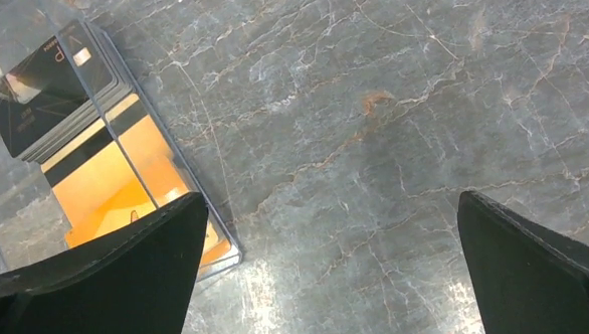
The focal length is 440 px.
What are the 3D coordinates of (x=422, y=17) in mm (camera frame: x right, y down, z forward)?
(80, -93, 261)

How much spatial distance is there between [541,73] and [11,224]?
0.369 m

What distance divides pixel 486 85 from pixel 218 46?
0.176 metres

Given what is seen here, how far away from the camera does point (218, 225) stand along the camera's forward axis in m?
0.280

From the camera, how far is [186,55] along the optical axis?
302 millimetres

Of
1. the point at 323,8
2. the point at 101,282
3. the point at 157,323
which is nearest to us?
the point at 101,282

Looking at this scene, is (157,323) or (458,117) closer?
(157,323)

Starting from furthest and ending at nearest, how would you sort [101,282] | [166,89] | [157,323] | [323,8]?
[166,89], [323,8], [157,323], [101,282]

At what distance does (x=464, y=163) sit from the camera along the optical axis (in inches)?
9.79

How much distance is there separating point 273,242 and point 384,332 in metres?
0.085

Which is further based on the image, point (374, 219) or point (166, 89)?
point (166, 89)

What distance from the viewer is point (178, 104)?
301 millimetres

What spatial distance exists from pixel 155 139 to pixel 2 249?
0.142m

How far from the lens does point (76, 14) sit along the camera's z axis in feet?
1.069

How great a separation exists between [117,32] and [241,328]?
0.725ft

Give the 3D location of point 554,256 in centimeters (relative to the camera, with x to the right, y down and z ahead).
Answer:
(5.3, 1.8, 8.4)

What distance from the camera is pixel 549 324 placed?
0.084 meters

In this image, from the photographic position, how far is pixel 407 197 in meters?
0.256

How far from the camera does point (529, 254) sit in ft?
0.301

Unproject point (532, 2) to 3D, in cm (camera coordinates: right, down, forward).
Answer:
(14.3, -9.9, 24.4)

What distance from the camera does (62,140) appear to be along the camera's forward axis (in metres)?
0.305
